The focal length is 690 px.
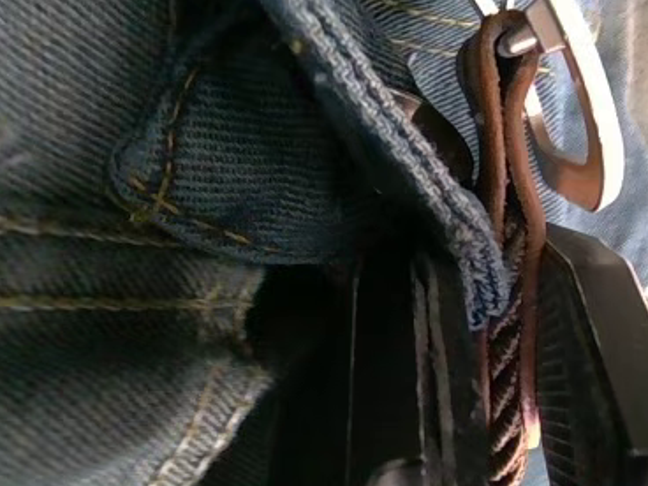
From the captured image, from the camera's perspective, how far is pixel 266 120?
0.08 metres

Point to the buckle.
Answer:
[564, 83]

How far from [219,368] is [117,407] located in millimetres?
14

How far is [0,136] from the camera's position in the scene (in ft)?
0.23

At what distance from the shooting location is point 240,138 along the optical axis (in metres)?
0.08

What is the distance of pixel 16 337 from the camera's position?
0.07m

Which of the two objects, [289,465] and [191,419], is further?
[191,419]

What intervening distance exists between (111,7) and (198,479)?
5.4 cm

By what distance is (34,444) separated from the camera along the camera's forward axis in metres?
0.07

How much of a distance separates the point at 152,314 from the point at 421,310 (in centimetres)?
3.1

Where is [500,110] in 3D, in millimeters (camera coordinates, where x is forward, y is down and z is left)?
(86, -17, -22)

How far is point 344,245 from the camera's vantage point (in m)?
0.09

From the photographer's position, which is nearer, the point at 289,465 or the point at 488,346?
the point at 289,465

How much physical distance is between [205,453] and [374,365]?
2.9cm

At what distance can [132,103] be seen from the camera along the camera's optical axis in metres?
0.08

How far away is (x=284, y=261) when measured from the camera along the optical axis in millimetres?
88

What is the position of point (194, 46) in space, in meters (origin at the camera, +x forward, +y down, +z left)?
(0.079, -0.021, 0.014)
